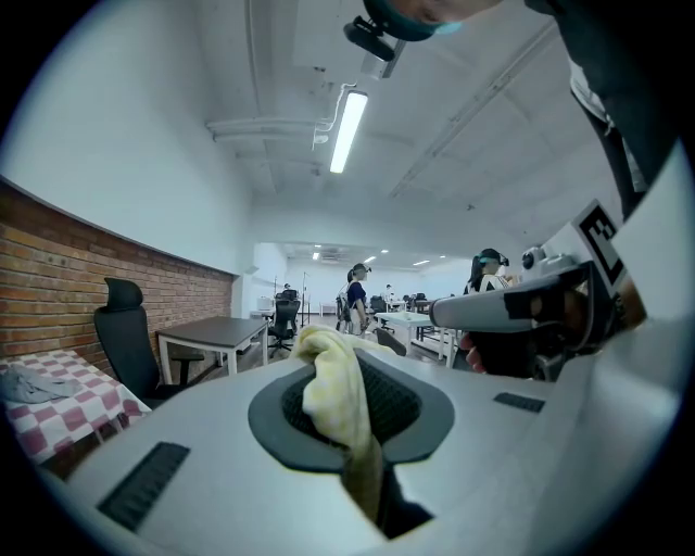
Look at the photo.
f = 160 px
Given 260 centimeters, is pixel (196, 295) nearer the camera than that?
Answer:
Yes
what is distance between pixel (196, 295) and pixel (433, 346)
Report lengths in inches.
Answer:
158.4 inches
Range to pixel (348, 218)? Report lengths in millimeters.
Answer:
3154 millimeters
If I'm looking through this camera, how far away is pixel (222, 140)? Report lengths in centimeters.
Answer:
123.7 centimeters
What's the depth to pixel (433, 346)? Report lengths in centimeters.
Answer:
297.1 centimeters
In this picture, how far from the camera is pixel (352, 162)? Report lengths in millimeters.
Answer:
2491 millimeters
